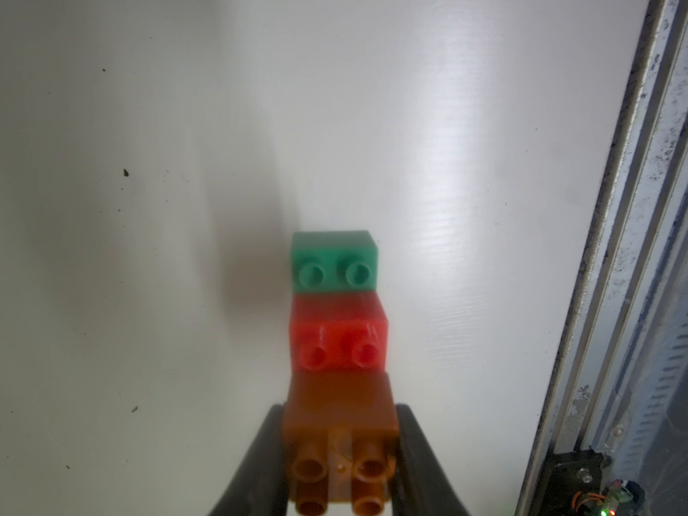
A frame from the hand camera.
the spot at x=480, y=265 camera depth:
9 in
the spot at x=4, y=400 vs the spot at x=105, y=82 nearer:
the spot at x=105, y=82
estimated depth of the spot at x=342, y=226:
8 in
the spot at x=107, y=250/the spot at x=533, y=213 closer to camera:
the spot at x=107, y=250
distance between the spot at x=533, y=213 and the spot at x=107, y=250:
11 in
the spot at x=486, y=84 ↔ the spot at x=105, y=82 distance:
8 in
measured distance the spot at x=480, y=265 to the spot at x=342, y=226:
4 in
